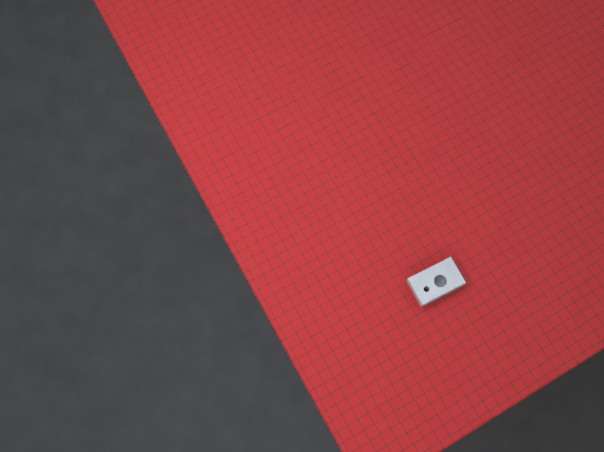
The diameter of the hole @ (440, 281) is 1.6 cm.
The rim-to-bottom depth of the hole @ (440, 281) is 1.2 cm.
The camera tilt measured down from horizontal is 72 degrees.
